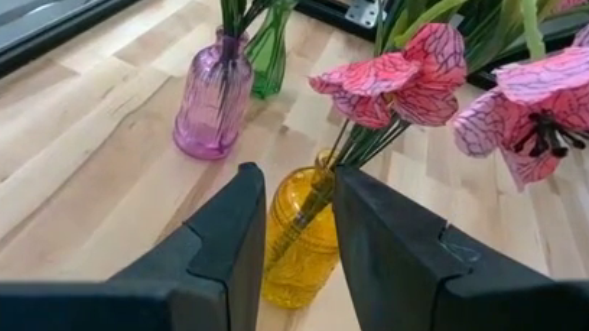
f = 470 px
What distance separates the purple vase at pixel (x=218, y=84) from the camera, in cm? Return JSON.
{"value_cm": 41.8}

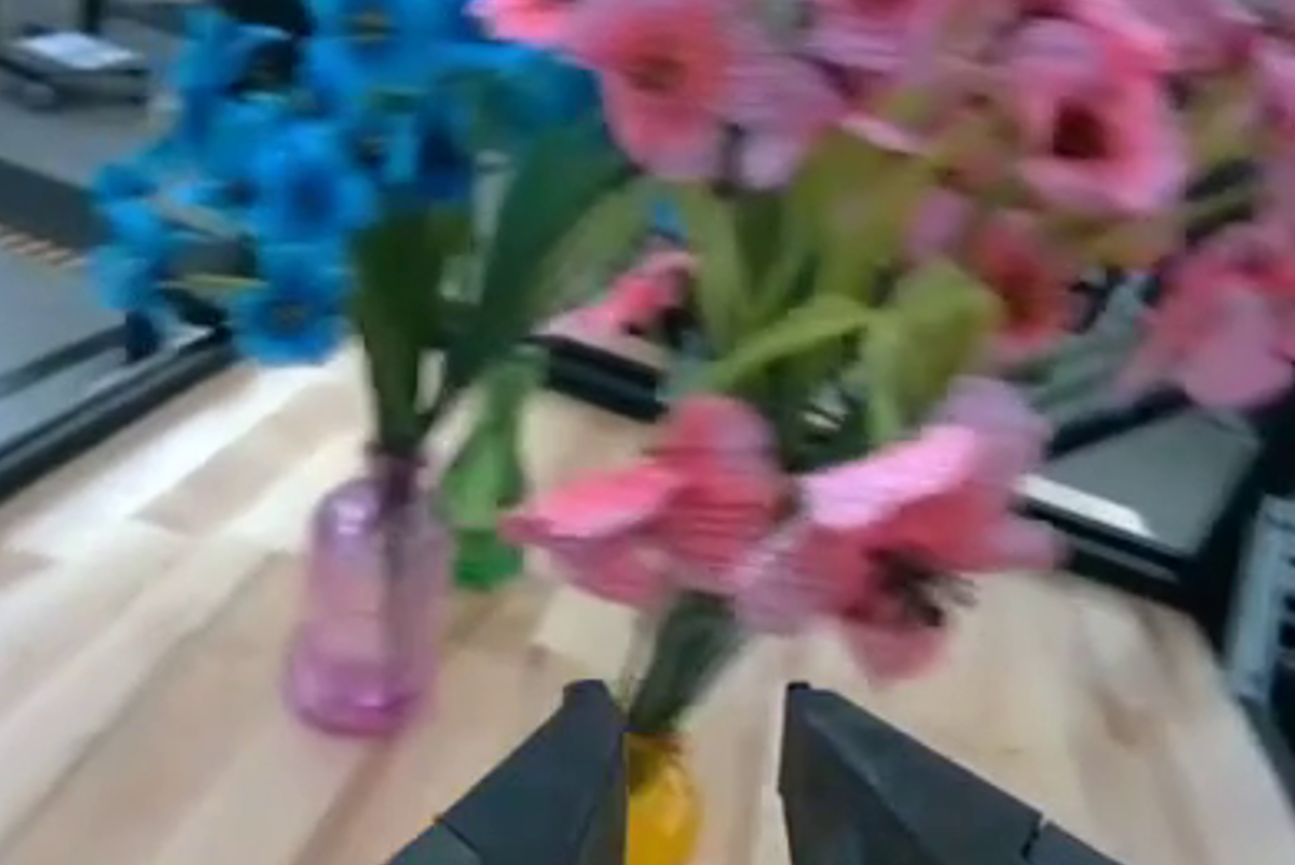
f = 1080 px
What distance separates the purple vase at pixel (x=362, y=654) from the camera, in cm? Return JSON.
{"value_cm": 44.9}

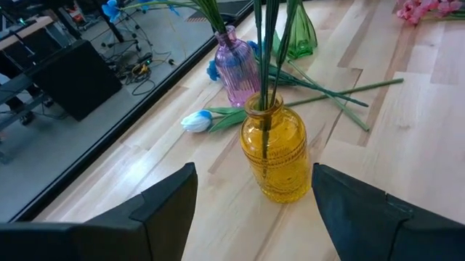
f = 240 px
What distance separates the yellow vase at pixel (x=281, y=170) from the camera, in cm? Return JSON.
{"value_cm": 22.2}

